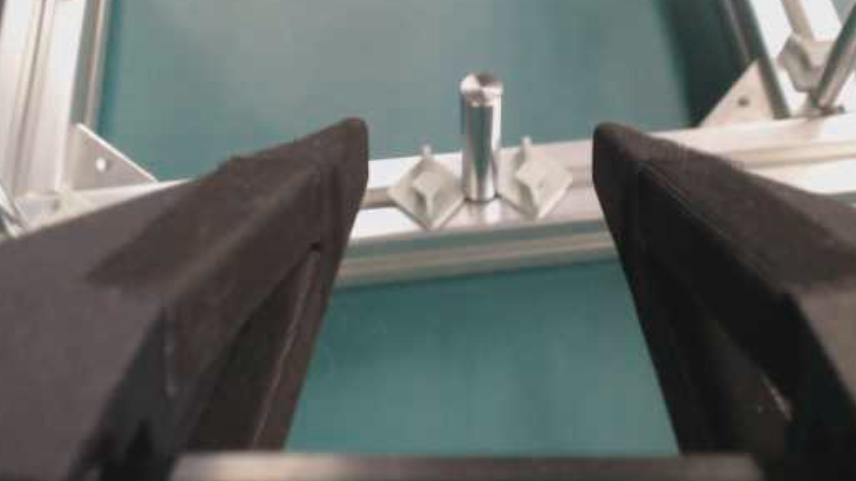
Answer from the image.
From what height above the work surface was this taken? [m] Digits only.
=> 0.322
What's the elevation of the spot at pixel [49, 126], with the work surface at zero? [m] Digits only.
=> 0.026
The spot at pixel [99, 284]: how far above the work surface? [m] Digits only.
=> 0.259
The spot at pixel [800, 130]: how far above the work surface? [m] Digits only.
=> 0.027
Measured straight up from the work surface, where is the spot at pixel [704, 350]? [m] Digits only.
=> 0.223
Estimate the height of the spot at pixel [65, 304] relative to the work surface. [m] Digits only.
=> 0.262
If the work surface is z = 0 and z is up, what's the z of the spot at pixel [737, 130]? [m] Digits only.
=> 0.028
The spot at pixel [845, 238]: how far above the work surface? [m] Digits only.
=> 0.253
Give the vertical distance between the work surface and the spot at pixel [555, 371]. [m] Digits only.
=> 0.000
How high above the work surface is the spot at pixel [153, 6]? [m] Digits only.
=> 0.000
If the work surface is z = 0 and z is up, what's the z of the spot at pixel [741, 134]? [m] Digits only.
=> 0.028
